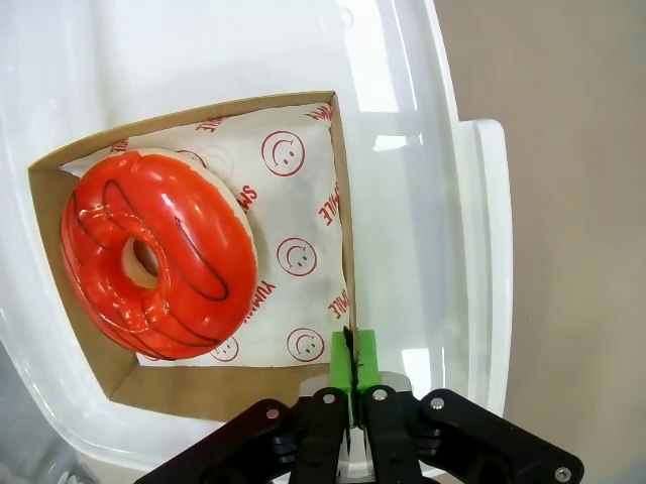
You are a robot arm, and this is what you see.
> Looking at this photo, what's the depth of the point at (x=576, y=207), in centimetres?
About 14.5 cm
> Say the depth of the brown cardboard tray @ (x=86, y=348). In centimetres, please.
About 14.8 cm
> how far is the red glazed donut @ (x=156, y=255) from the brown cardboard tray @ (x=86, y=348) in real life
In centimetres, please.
About 7.4 cm
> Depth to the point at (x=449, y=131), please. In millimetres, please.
About 122 mm
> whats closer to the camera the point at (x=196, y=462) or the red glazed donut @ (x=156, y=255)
The point at (x=196, y=462)
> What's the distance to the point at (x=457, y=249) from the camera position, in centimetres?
About 14.3 cm
